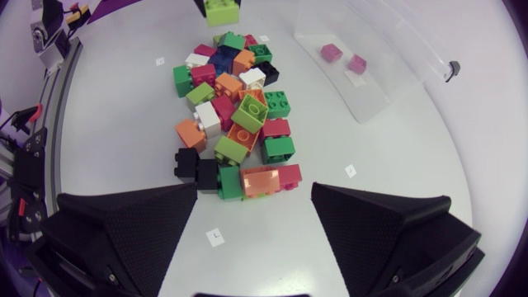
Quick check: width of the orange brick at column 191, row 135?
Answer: 2cm
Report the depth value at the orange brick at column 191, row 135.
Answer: 19cm
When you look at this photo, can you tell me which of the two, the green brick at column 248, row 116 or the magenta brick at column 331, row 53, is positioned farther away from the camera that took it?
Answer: the magenta brick
